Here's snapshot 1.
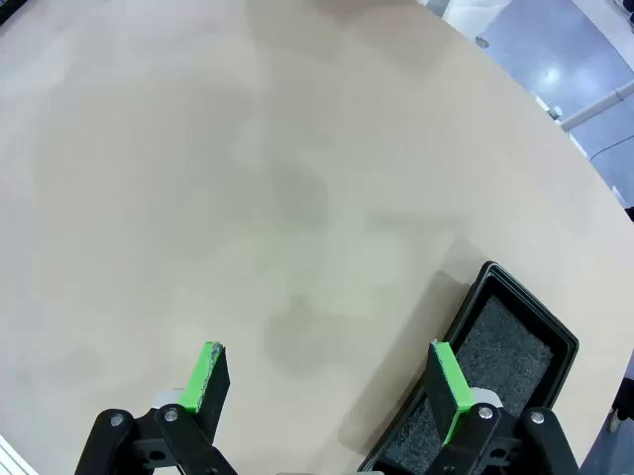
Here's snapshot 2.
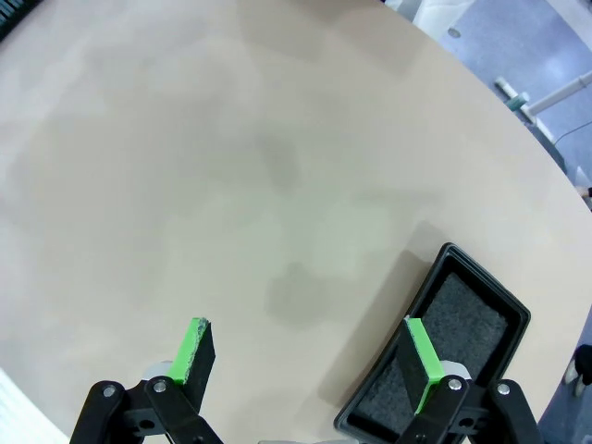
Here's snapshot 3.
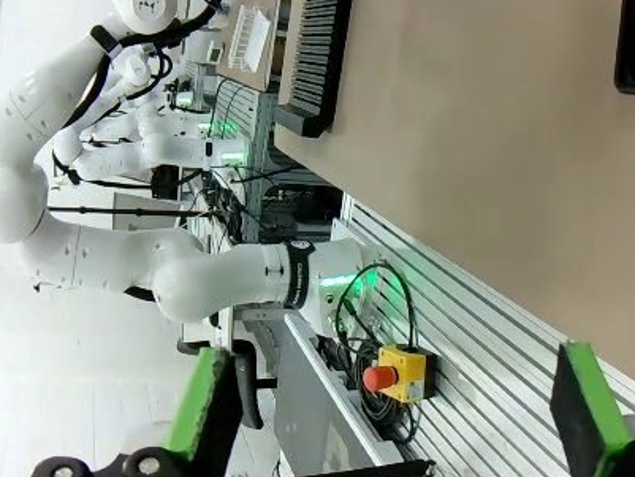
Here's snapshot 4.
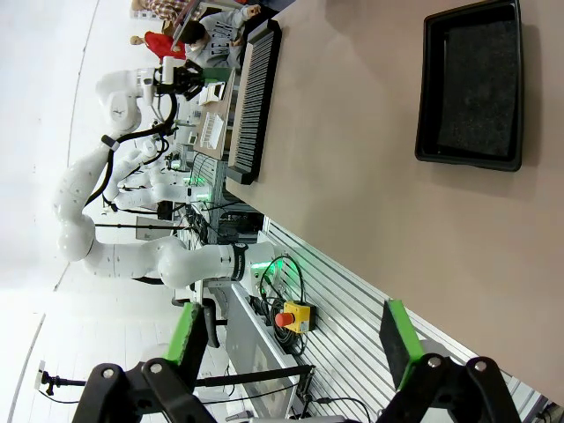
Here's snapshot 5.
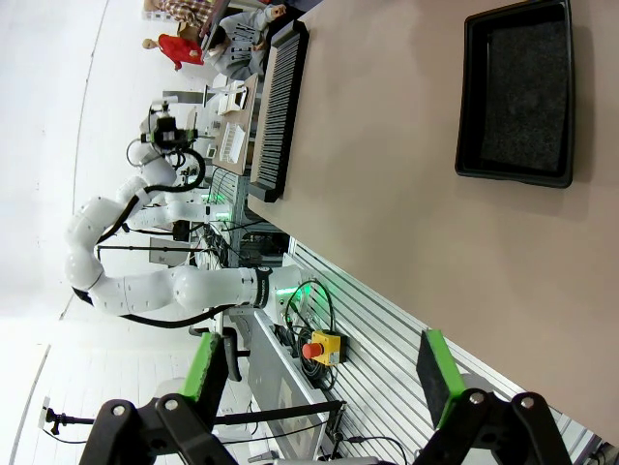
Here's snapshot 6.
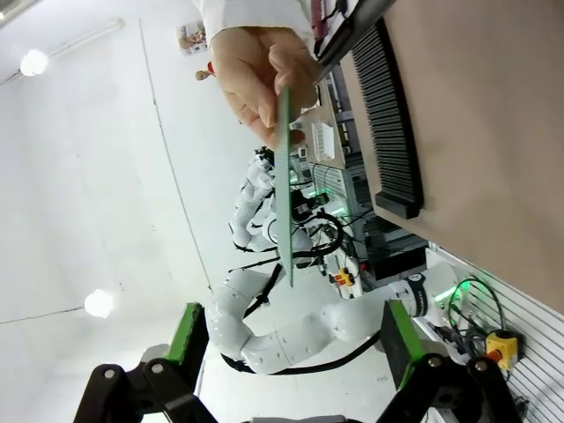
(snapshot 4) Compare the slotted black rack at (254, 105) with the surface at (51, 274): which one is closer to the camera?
slotted black rack at (254, 105)
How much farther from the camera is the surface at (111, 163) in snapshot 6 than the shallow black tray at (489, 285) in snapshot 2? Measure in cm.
412.7
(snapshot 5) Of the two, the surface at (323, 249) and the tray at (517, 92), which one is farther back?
surface at (323, 249)
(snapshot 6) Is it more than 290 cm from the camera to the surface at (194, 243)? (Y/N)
Y.
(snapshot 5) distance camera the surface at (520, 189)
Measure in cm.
29.8
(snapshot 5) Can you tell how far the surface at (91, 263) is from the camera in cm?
84.1
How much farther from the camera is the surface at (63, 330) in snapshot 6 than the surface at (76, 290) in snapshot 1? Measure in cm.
408.9
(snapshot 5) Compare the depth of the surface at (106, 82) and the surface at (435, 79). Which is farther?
surface at (106, 82)
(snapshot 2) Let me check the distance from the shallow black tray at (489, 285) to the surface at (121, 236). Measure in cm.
33.7
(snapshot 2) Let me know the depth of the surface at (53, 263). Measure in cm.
24.6
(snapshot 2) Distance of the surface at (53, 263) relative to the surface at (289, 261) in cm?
22.0
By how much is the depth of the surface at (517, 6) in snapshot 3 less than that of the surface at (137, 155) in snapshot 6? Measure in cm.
402.1
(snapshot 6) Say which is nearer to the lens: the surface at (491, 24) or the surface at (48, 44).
surface at (491, 24)
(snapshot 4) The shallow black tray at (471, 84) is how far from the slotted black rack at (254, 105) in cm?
69.0
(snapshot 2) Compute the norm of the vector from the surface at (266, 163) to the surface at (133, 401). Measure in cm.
23.0
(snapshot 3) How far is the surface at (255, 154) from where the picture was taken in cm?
208.8
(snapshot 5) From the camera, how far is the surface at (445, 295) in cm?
38.6
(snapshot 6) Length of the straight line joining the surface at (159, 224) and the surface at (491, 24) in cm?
514.7
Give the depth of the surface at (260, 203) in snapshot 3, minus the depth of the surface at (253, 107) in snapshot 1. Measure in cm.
185.4
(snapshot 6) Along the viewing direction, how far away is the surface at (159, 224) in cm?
488.5
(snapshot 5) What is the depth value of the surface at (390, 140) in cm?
49.6
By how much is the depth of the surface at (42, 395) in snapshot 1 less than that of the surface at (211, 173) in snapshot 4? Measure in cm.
195.9
